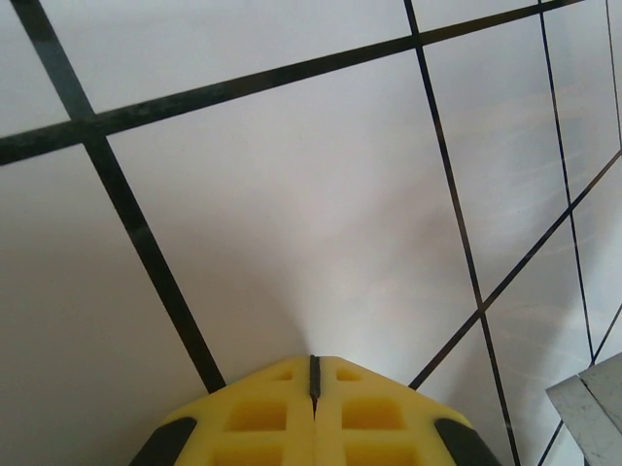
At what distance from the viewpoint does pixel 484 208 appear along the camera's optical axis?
14.8cm

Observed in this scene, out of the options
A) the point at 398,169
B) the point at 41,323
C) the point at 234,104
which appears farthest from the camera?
the point at 398,169

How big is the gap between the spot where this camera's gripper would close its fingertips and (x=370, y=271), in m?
0.033

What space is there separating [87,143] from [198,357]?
46mm

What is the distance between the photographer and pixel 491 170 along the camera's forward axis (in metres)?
0.151

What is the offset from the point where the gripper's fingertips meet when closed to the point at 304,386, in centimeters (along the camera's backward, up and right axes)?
(1.9, 0.4, -0.2)

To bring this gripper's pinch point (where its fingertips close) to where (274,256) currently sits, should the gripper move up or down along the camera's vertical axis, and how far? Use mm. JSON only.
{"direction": "up", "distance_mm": 29}

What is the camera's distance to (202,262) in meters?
0.079

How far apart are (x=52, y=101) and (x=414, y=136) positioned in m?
0.095

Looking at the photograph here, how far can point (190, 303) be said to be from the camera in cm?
7.8

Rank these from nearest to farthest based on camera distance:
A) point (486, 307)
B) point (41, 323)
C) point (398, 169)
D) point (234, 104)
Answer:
point (41, 323) < point (234, 104) < point (398, 169) < point (486, 307)

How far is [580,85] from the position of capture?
209mm

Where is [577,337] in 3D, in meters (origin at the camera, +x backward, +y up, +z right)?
(-0.215, -0.058, 0.151)

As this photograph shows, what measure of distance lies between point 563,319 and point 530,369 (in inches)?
1.70

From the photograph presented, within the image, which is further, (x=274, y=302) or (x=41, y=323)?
(x=274, y=302)

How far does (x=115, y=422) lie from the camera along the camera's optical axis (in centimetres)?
6.9

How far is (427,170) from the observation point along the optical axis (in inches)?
4.91

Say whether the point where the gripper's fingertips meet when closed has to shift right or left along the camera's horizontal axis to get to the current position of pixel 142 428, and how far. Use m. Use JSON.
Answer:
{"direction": "left", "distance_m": 0.033}

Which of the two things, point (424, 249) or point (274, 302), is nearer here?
point (274, 302)

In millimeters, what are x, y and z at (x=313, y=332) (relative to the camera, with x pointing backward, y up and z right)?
(-97, -25, 1)

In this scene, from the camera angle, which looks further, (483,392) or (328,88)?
(483,392)

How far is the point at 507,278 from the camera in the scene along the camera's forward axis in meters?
0.161

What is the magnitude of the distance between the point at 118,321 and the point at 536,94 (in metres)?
0.193

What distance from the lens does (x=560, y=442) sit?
20.1 centimetres

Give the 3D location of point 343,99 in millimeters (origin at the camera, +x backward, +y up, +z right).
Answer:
(-102, 36, 9)
